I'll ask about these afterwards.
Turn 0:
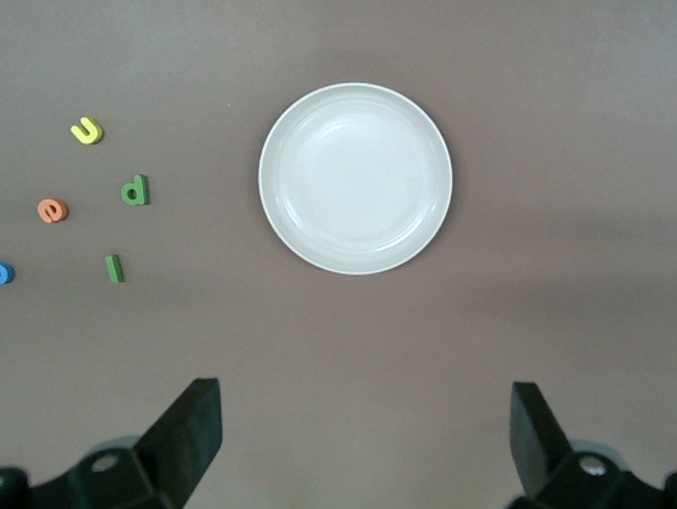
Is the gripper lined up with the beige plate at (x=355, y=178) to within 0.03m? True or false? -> False
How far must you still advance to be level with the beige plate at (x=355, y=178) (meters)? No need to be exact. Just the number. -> 0.37
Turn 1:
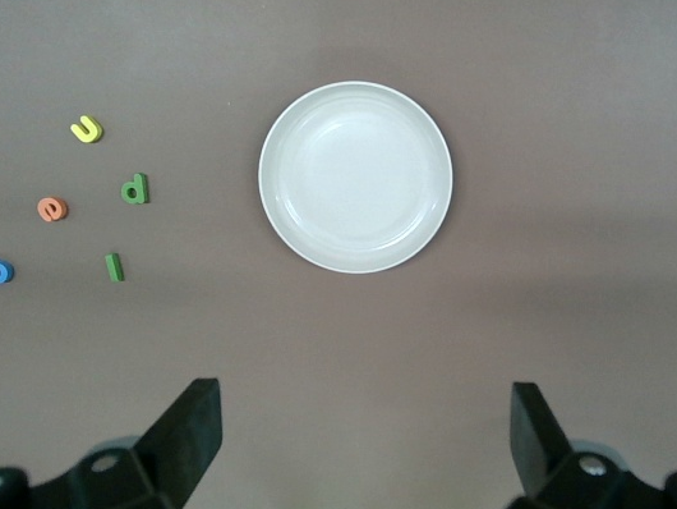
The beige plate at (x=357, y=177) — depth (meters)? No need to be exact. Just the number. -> 0.53
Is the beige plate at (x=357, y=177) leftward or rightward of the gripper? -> left
